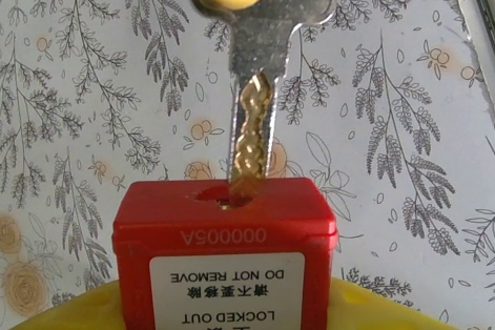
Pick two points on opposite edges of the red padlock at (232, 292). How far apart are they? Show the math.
Physical span ≈ 3.6 cm
Edges: (121, 292), (328, 292)
Span in pixels = 328 − 121 = 207 px
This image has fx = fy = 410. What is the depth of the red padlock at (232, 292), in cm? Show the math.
Distance = focal length × physical span / span in pixels = 410 × 3.6 / 207 = 7.1 cm
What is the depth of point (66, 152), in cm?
27.3
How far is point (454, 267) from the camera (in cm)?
19.4
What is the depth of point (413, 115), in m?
0.198
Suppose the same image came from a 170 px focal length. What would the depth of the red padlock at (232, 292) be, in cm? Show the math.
Distance = focal length × physical span / span in pixels = 170 × 3.6 / 207 = 3.0 cm
